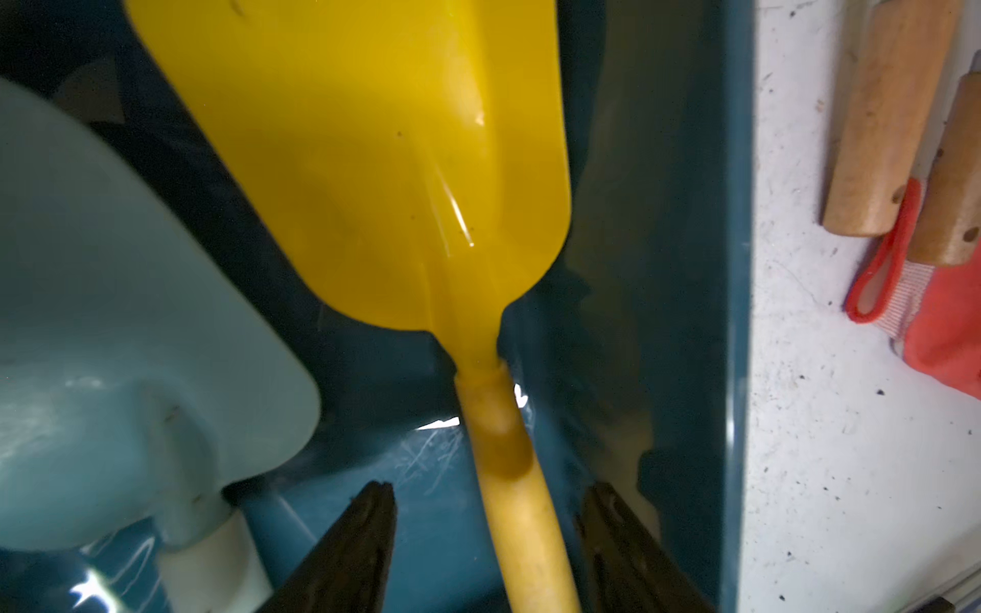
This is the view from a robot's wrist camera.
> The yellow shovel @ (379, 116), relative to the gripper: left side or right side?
Left.
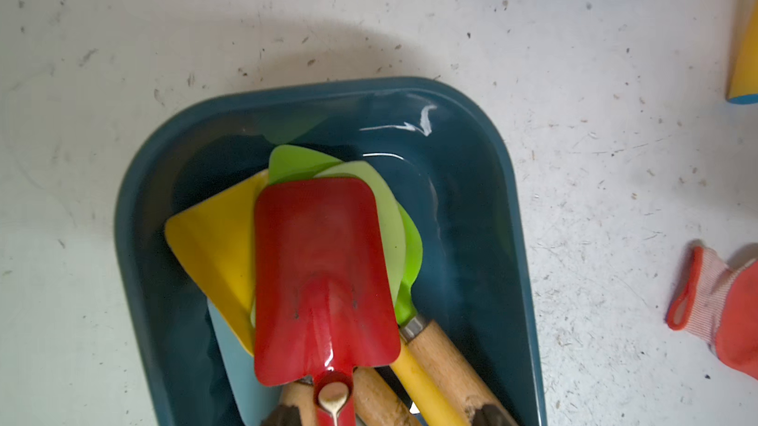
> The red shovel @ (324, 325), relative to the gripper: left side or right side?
Left.
